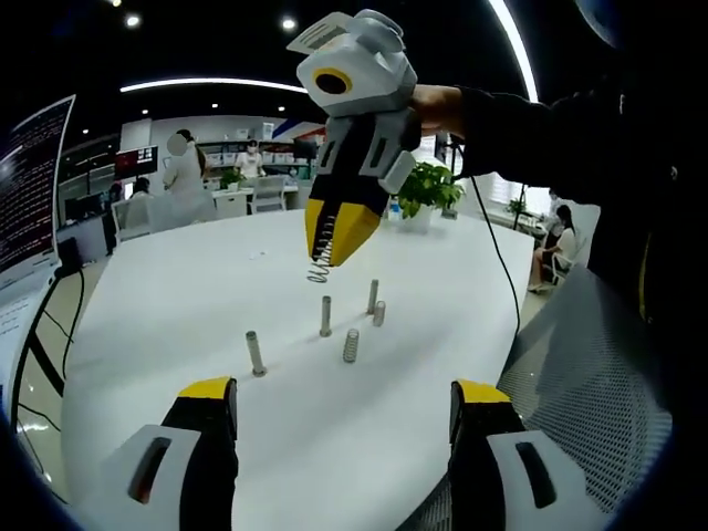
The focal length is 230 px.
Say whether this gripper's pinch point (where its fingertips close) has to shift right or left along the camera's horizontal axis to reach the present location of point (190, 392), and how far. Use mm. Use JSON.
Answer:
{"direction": "left", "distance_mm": 67}

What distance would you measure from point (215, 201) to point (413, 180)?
2637 mm

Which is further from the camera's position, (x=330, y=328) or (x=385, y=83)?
(x=330, y=328)

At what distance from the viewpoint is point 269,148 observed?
4888 millimetres

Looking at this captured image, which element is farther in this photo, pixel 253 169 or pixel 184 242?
pixel 253 169

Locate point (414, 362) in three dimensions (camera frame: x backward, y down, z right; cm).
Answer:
(-27.9, 11.3, 8.4)

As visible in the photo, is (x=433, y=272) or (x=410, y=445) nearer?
(x=410, y=445)

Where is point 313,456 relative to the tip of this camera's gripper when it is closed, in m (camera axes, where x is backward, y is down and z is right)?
(-0.042, 0.099, -0.034)

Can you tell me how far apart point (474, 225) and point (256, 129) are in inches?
218.93

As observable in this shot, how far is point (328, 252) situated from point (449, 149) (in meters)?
2.494

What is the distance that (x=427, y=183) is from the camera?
83.6 centimetres

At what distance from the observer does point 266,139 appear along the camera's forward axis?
478.2 centimetres

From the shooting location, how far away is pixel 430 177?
2.726 feet

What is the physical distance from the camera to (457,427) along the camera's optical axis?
7.4cm

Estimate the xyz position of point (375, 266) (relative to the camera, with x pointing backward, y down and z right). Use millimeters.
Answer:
(-573, -21, 65)

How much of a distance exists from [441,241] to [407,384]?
0.743 m

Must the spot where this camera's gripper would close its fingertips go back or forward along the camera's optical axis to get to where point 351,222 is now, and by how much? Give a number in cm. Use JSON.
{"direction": "forward", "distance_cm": 4.0}

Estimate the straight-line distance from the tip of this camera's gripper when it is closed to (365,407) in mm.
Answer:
126

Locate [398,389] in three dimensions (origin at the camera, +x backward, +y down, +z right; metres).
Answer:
(-0.236, 0.129, 0.056)

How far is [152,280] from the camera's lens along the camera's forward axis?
1.336 feet

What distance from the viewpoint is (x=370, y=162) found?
5.98 inches

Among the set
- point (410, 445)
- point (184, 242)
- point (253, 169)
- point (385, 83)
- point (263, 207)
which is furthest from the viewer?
point (253, 169)

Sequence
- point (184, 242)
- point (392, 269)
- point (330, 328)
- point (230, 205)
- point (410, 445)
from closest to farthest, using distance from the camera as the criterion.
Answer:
point (410, 445), point (330, 328), point (392, 269), point (184, 242), point (230, 205)

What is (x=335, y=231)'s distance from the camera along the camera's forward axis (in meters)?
0.163

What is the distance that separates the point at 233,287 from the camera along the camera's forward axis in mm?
423

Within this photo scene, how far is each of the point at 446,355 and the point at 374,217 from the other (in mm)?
229

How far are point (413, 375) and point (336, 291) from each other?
22.9 centimetres
